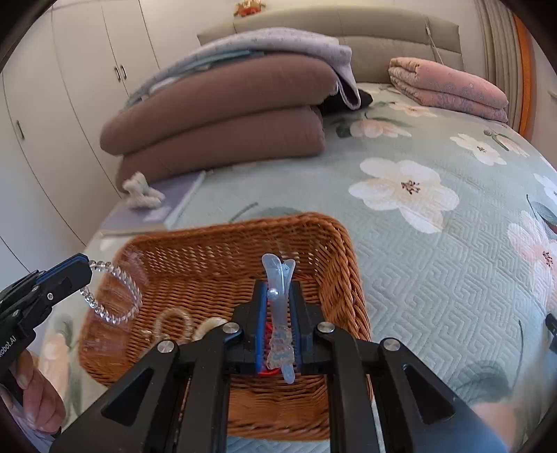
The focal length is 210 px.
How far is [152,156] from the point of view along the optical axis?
445 millimetres

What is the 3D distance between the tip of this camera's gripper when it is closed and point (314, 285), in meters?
0.090

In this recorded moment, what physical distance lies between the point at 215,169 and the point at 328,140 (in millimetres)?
282

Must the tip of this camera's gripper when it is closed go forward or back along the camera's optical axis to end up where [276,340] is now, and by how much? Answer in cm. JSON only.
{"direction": "back", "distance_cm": 2.3}

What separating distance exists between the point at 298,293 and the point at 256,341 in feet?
0.130

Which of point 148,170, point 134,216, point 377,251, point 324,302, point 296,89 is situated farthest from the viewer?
point 148,170

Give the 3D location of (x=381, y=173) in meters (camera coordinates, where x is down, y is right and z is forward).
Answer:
(-0.106, 0.186, 0.344)

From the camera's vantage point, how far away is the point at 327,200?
1.046 ft

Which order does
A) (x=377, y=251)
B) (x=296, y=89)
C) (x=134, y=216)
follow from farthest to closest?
(x=134, y=216) > (x=296, y=89) > (x=377, y=251)

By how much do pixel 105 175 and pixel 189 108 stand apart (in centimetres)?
107.4

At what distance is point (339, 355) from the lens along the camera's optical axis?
0.063 m

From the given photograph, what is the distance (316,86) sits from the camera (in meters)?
0.345

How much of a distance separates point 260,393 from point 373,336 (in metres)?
0.114

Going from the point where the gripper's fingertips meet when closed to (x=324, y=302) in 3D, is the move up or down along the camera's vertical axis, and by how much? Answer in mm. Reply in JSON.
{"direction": "down", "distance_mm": 27}

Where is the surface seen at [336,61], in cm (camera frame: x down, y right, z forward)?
(-36.7, 12.7, 33.9)

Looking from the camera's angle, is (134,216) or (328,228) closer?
(328,228)

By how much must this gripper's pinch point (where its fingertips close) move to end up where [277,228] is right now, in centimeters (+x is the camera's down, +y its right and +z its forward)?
(-4.0, -0.2, 8.2)

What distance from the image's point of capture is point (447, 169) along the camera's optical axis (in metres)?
0.319

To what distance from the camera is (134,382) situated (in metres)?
0.044

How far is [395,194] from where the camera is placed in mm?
295

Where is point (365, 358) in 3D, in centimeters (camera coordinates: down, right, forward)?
(4.7, 3.3, 6.5)

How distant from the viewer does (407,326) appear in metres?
0.164

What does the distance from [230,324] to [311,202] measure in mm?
266

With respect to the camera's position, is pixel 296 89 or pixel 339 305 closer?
pixel 339 305

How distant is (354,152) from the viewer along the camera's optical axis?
41.4 cm

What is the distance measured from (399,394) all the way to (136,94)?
30.45 inches

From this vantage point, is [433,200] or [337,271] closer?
[337,271]
